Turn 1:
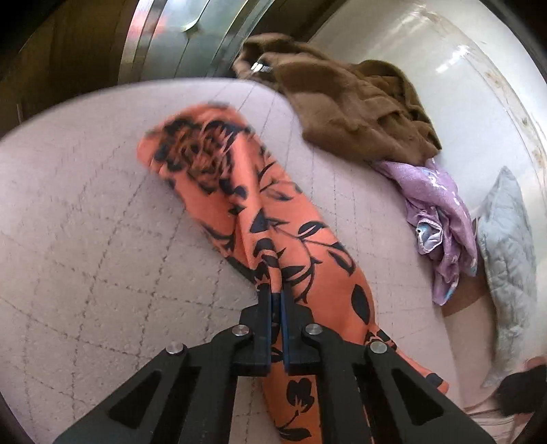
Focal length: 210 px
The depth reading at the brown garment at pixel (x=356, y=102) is 24.9cm.
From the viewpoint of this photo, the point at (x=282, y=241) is 13.5cm away.
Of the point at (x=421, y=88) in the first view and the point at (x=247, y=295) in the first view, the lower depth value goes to the point at (x=247, y=295) in the first view.
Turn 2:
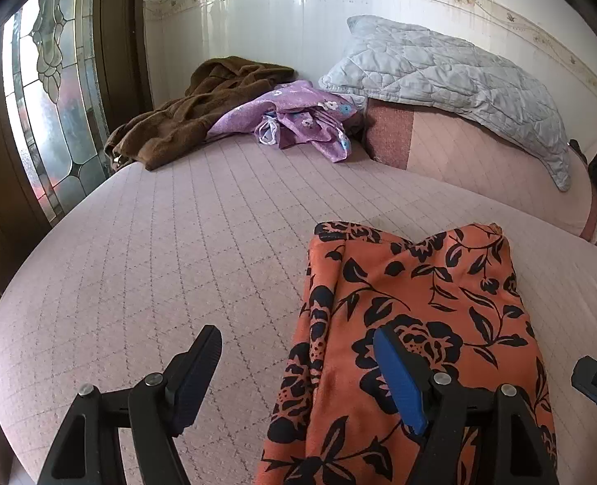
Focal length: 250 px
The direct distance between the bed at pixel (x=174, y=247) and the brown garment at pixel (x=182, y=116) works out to 35.8cm.
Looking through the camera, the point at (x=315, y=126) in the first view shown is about 22.5cm away.
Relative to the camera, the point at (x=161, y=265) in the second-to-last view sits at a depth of 10.4cm.
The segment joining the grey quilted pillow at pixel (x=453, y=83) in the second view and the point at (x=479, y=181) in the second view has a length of 22.7cm.
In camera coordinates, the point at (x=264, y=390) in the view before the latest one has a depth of 10.3cm.
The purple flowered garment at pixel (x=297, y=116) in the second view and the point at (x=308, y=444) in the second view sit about 46.8cm from each other.
